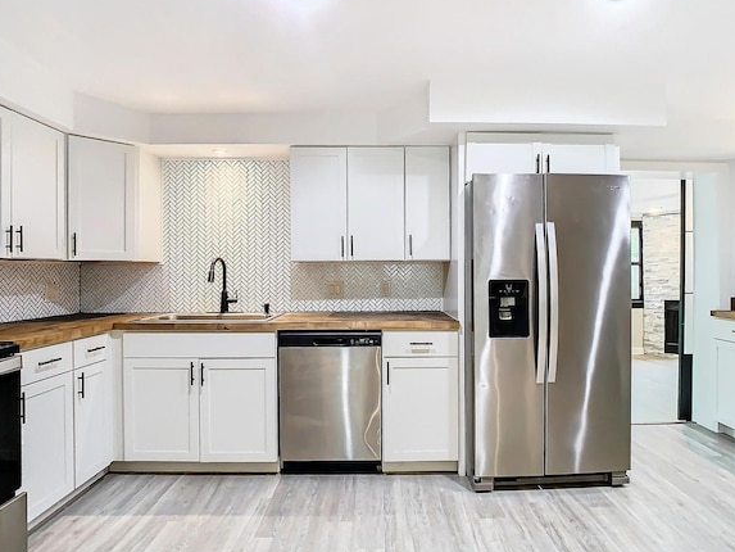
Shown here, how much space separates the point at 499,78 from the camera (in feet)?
8.85

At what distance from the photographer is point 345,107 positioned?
3101 mm

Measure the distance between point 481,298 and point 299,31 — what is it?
5.34 ft

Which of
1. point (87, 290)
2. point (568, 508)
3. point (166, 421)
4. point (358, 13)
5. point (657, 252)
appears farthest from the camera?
point (657, 252)

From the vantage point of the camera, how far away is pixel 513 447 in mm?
2687

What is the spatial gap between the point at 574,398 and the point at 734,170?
2.42 m

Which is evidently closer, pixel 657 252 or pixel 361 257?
pixel 361 257

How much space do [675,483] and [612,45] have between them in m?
2.45

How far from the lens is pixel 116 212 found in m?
3.20

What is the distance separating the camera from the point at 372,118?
10.5 feet

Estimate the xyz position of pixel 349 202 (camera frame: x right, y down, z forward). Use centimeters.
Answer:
(-12, -50, 324)

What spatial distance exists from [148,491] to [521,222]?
260 cm

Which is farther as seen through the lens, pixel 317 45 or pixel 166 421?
pixel 166 421

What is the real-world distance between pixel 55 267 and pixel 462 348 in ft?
9.26

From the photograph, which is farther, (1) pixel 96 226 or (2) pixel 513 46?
(1) pixel 96 226

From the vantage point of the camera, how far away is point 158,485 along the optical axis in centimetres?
283

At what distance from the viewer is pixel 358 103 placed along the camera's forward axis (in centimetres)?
303

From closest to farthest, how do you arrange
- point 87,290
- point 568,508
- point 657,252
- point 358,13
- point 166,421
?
point 358,13, point 568,508, point 166,421, point 87,290, point 657,252

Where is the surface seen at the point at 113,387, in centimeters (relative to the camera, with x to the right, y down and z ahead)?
(-153, 67, 294)

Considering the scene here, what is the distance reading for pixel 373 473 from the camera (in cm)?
296

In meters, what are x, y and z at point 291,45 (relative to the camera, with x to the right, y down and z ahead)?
(-0.36, -1.10, 2.31)

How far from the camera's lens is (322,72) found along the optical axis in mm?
2596

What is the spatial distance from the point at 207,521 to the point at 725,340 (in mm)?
3674
